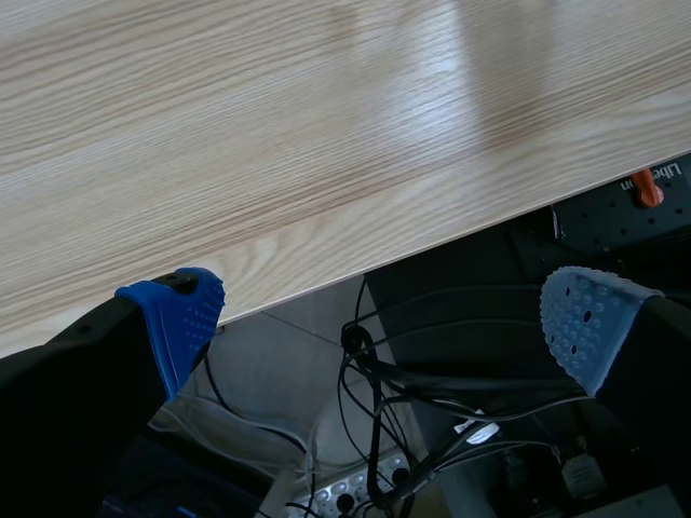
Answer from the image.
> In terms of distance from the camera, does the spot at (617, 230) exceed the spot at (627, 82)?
Yes
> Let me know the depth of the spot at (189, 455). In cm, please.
That's 85.7 centimeters.
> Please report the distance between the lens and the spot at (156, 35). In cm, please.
It's about 24.3 centimeters away.
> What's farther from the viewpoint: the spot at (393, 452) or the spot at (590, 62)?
Looks like the spot at (393, 452).
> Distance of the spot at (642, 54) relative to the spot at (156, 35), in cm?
Estimated: 27.2 centimeters.
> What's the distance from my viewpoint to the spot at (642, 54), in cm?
About 22.8 centimeters from the camera.
